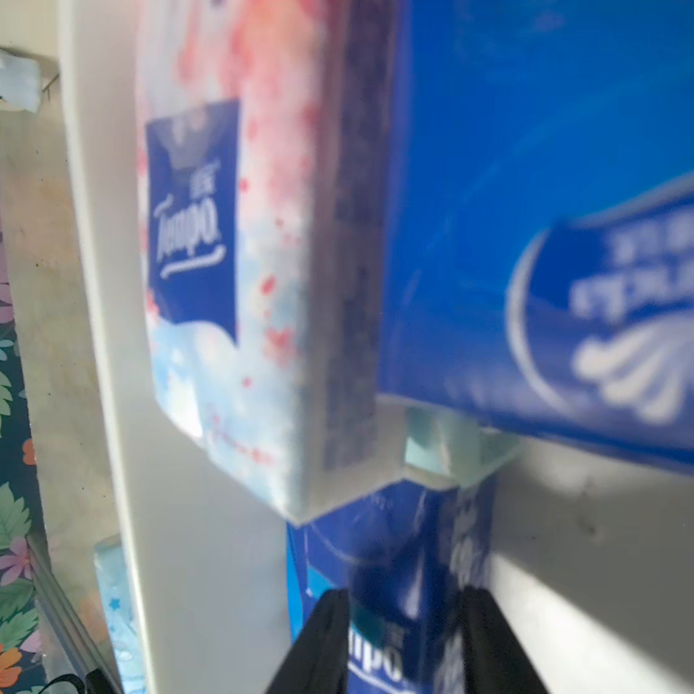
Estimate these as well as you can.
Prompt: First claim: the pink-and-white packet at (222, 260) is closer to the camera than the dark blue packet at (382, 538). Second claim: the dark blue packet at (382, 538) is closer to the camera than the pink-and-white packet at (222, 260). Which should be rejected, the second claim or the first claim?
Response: The second claim.

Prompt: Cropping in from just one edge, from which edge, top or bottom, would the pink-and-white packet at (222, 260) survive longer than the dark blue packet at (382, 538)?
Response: Bottom.

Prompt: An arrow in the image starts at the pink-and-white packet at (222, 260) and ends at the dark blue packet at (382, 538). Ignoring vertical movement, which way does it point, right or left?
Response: Right.

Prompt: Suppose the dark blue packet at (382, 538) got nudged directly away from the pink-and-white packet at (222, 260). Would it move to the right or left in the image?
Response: Right.

